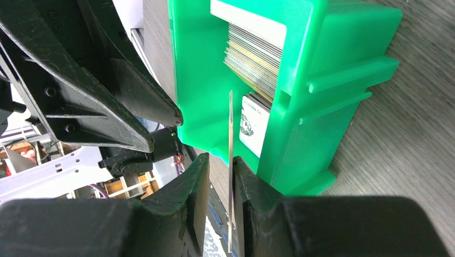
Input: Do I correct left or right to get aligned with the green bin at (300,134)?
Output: right
